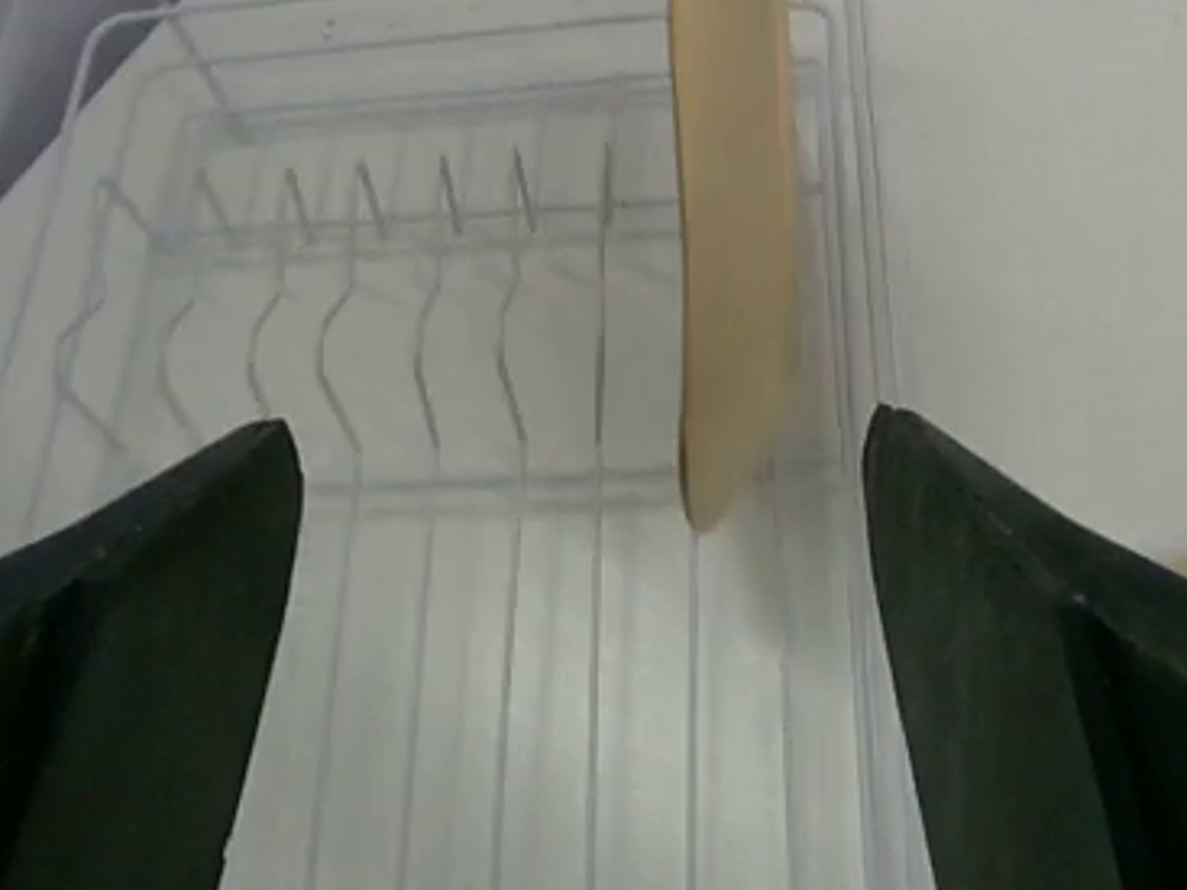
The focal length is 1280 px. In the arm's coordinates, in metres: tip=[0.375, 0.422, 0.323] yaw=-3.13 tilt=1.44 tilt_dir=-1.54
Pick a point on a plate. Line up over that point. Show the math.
Plate: pixel (735, 176)
Spot straight below the gripper: (800, 835)
Gap right in the picture ≈ 0.009 m (measured parallel to the ground, though from here the point appears left of the landing spot)
Gap up in the picture ≈ 0.132 m
Picture right, in the arm's axes = (cos(yaw), sin(yaw)) = (cos(-3.13), sin(-3.13)) = (-1.000, -0.012)
Picture up, in the arm's axes = (-sin(yaw), cos(yaw)) = (0.012, -1.000)
Move = gap right × picture right + gap up × picture up = 0.009 × (-1.000, -0.012) + 0.132 × (0.012, -1.000) = (-0.007, -0.132) m
Goal = tip + move = (0.375, 0.422) + (-0.007, -0.132) = (0.368, 0.290) m
Length of the move = √((-0.007)² + (-0.132)²) = 0.132 m
Lined up before moving (within 0.02 m)? 0.132 ≥ 0.02, so no
